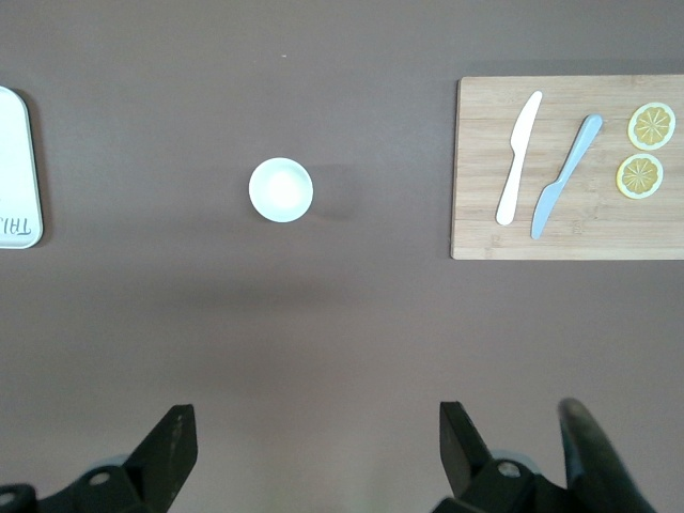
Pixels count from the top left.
Distance of point <126, 304> from the lens, in mm? No need to be exact. Leave out the unit.
Answer:
610
Measure the straight-line distance from point <126, 304> to point <186, 342>. Answer in mm. No need to be exact. Leave out the unit.
Answer:
104
What's the camera depth reading for point <445, 199>, in mm? No need to be exact. Leave out the unit.
Answer:
566
Can you tell how far point <338, 51> is from the camera, in mm? No need to be exact. Leave out the unit.
Answer:
534
